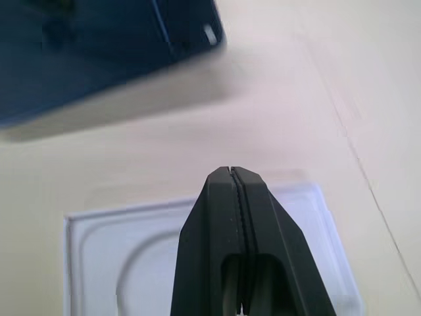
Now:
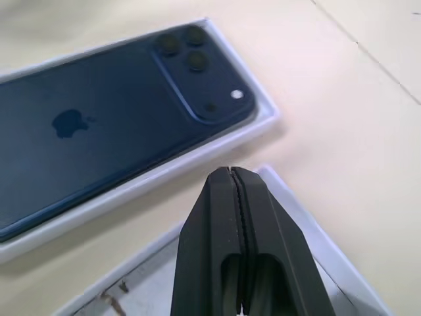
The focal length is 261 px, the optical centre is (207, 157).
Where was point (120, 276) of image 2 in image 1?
out of view
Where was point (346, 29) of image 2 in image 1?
[404, 234]
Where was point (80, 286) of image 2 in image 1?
out of view
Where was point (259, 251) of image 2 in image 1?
on the gripper
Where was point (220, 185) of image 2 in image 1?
on the gripper
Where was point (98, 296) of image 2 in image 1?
out of view
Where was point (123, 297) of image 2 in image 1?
out of view
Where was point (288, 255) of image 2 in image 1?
on the gripper
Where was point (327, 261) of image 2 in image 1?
out of view
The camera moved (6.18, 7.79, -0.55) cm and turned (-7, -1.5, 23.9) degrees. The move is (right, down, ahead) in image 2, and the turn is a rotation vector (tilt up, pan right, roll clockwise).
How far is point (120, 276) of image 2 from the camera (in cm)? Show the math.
Same point in image 1: out of view, so can't triangulate
Depth by eye ≈ 12.5 cm
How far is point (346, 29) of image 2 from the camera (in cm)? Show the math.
Same point in image 1: (404, 234)
Lens distortion: small
Corrected for the turn = (404, 234) rotated by (7, 1.5, -23.9) degrees = (421, 115)
Parallax in y = 115 - 29 = 86 px
Pixels from centre = 115 - 157 = -42 px
Depth = (focal length × move down - pixels from centre × move ahead) / parallax = (261 × 7.79 - (-42) × (-0.55)) / 86 = (2033.19 - 23.1) / 86 = 2010.09 / 86 = 23.4 cm
